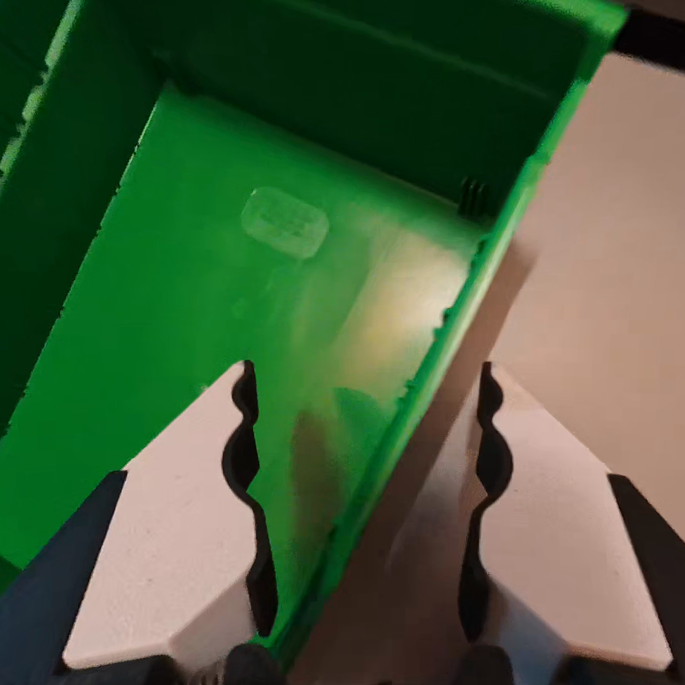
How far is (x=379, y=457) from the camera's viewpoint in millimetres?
118

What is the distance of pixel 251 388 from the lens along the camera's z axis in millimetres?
125

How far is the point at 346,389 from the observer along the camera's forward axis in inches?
8.44

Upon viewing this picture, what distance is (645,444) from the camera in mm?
181

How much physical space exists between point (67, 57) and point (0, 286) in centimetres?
10.2

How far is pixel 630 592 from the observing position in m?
0.061

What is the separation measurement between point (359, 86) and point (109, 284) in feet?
0.521

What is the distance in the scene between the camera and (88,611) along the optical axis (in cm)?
6.2

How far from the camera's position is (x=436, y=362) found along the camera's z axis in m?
0.109

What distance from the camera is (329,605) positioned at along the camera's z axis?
0.202m

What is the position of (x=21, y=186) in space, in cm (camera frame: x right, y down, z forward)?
(-13.8, -6.4, 22.0)

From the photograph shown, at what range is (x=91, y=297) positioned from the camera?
25.5 centimetres

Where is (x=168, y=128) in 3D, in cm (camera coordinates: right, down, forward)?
(-8.7, -10.5, 25.8)

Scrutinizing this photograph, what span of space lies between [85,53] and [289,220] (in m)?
0.106

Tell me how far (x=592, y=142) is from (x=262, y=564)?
0.219 metres

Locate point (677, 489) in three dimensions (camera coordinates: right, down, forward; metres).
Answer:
(0.137, 0.061, 0.175)
